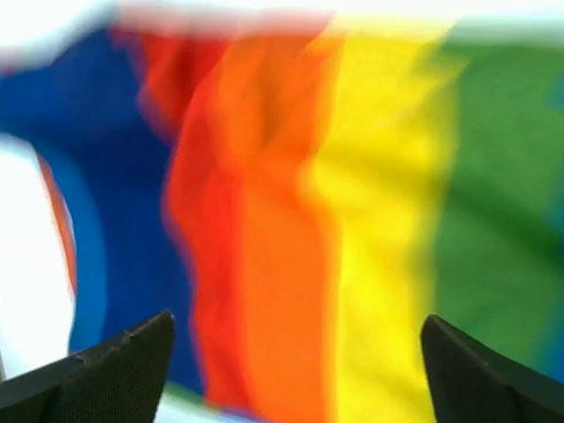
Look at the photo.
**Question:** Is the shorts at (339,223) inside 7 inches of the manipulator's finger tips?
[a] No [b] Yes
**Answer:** [b] Yes

